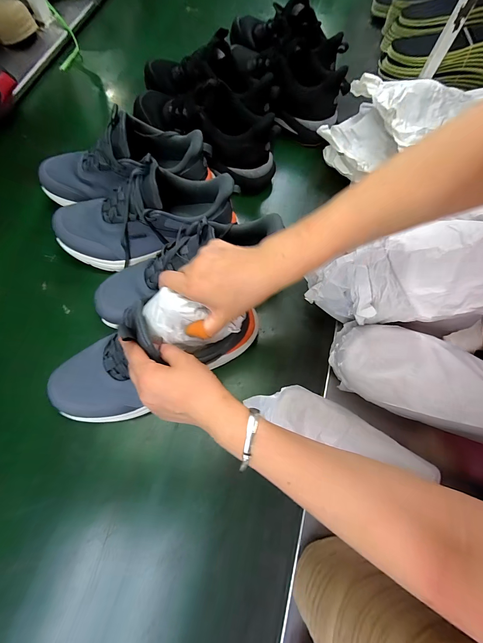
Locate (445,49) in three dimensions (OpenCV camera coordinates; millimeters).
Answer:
(408, -545, 545)

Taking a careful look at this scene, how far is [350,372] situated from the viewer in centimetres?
32.9

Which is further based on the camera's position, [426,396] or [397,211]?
[426,396]

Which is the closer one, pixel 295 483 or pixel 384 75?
pixel 295 483

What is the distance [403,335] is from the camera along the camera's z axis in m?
0.331

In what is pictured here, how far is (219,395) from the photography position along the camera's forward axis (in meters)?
0.267

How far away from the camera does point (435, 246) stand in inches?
12.67

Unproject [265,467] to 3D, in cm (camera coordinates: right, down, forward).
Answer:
(2.1, 12.6, 23.6)

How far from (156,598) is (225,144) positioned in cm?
68.6

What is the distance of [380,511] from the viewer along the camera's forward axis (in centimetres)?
19.8

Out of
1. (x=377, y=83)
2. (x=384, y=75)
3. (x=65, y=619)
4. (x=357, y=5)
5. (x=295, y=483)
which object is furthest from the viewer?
(x=357, y=5)

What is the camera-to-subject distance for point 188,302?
286 mm

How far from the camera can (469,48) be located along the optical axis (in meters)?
0.563

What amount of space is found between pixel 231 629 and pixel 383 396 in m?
0.349

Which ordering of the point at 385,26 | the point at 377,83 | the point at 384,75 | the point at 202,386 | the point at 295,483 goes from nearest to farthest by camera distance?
the point at 295,483, the point at 202,386, the point at 377,83, the point at 384,75, the point at 385,26

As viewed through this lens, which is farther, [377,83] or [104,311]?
[377,83]

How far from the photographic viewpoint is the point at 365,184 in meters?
0.230

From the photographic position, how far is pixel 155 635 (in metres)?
0.335

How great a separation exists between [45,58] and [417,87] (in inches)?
33.24

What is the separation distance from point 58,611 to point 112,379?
277 mm

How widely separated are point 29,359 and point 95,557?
0.402 metres

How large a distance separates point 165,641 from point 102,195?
0.649m

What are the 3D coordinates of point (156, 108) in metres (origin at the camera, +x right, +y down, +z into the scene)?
(-0.164, -0.414, 0.530)
